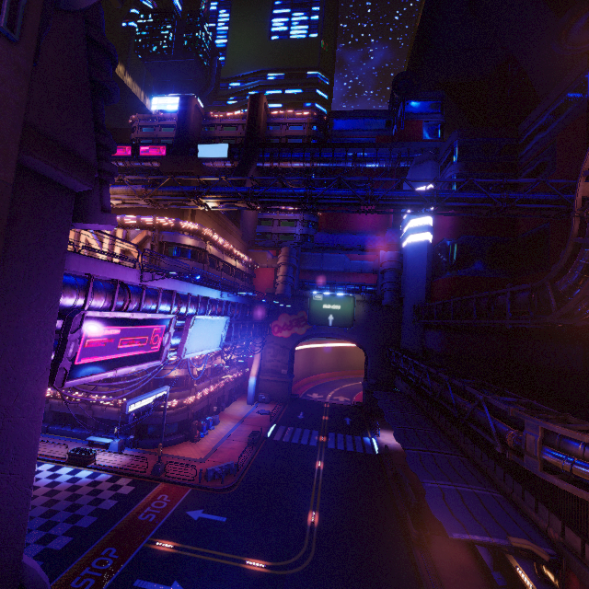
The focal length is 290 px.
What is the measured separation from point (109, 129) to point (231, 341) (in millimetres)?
75592

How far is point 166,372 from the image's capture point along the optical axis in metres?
29.8

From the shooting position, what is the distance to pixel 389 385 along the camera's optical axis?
153ft

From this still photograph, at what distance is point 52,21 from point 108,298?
9832 mm

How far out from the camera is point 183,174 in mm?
32969

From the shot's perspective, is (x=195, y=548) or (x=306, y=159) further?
(x=306, y=159)

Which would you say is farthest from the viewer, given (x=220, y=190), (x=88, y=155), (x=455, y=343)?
(x=455, y=343)

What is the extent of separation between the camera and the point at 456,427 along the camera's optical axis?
22.5 m

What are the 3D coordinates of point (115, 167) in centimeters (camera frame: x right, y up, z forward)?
(-752, 531, 1237)

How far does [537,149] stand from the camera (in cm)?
3409

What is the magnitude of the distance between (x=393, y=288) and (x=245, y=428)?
28.3 meters

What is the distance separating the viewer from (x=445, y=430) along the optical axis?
2419 centimetres

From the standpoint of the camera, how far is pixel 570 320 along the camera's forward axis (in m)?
15.8

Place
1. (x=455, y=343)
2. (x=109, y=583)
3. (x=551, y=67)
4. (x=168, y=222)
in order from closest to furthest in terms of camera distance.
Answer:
(x=109, y=583)
(x=168, y=222)
(x=455, y=343)
(x=551, y=67)

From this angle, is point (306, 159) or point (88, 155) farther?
point (306, 159)

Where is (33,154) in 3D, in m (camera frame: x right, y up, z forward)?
(-7.39, 3.98, 8.34)

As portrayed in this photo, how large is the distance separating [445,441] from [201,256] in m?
28.8

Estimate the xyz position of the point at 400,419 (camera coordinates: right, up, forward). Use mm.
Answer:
(9593, -11254, 26578)

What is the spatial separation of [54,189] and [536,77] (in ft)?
227

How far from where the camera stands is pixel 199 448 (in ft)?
98.1

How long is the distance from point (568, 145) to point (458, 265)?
602 inches

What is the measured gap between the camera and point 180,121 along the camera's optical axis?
59938mm

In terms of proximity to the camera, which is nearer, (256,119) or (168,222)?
(168,222)
